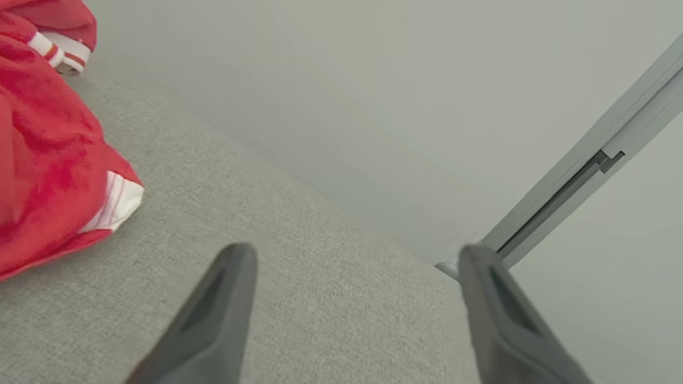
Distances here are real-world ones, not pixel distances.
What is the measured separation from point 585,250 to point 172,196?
60.2cm

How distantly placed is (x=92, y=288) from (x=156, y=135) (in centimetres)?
15.5

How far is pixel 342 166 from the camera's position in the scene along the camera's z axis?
737 mm

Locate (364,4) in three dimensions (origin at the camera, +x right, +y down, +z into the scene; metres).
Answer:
(0.028, -0.222, 0.645)

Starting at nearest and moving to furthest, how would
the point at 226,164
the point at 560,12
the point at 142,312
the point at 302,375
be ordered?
the point at 142,312, the point at 302,375, the point at 226,164, the point at 560,12

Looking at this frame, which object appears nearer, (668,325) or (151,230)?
(151,230)

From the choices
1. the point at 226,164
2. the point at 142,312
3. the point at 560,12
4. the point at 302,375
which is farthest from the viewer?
the point at 560,12

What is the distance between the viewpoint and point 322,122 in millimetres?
717

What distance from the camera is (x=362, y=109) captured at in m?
0.70

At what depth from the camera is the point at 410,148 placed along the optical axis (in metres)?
0.71

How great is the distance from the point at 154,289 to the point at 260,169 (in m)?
0.18

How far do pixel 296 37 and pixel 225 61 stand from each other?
0.10 m

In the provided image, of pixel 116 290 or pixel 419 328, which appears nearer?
pixel 116 290

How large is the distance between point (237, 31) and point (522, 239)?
475 mm

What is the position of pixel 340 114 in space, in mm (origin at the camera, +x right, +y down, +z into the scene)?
(0, -102, 707)

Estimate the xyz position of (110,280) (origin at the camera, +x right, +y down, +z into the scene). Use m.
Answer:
(-0.108, 0.042, 0.254)

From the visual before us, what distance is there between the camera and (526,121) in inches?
26.17

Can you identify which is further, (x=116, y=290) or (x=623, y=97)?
(x=623, y=97)

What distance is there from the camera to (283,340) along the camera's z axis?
0.28m

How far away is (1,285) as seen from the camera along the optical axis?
224mm

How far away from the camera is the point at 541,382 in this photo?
0.234 feet

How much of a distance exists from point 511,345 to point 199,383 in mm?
46

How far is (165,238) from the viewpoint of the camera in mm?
295
